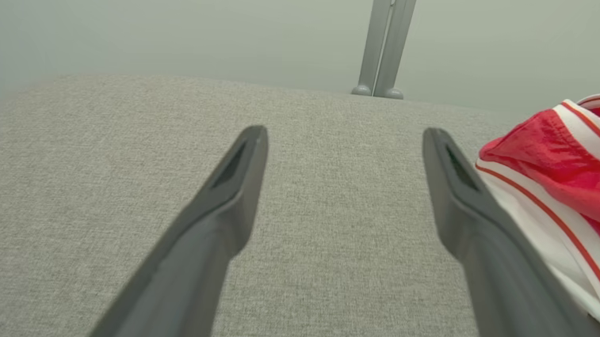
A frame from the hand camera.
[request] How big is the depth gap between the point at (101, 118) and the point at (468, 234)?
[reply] The point at (101, 118) sits 284mm further back.
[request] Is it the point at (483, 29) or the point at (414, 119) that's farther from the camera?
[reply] Looks like the point at (483, 29).
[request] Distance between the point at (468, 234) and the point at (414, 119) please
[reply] My estimate is 348mm.
